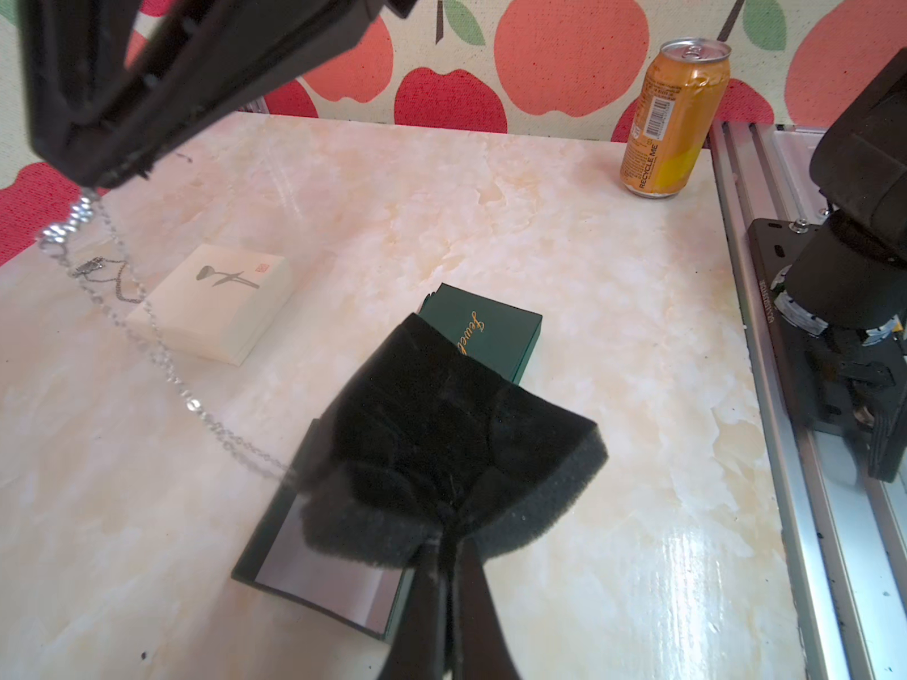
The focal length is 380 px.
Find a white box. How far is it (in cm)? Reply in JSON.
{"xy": [211, 294], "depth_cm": 29.5}
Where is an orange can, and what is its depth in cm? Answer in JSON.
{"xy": [674, 118], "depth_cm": 33.0}
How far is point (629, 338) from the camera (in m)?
0.286
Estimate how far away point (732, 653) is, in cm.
17.3
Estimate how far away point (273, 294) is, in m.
0.317
